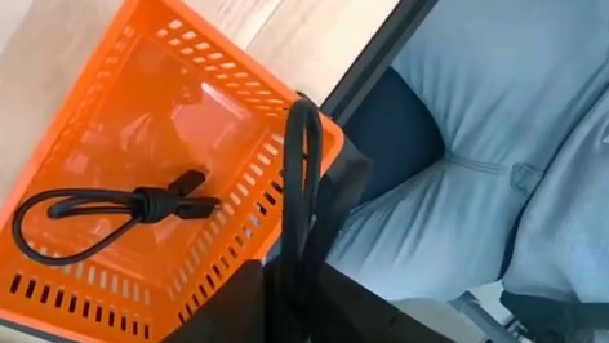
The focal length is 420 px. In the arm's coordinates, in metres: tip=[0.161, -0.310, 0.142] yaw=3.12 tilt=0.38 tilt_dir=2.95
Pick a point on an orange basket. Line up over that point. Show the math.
Orange basket: at (176, 106)
Spot straight below the gripper: (172, 146)
Error right in the picture ~ 0.005 m
Error up in the picture ~ 0.022 m
Picture right, in the arm's axes = (cos(yaw), sin(yaw)) = (cos(3.12), sin(3.12)) = (-1.000, 0.022)
Picture up, in the arm's axes = (-sin(yaw), cos(yaw)) = (-0.022, -1.000)
Move = error right * picture right + error up * picture up = 0.005 * (-1.000, 0.022) + 0.022 * (-0.022, -1.000) = (-0.005, -0.022) m
Goal = tip + move = (0.161, -0.310) + (-0.005, -0.022) = (0.156, -0.332) m
Distance to move = sqrt((-0.005)**2 + (-0.022)**2) = 0.023 m
Lined up before the move (within 0.02 m)? 0.023 >= 0.02, so no
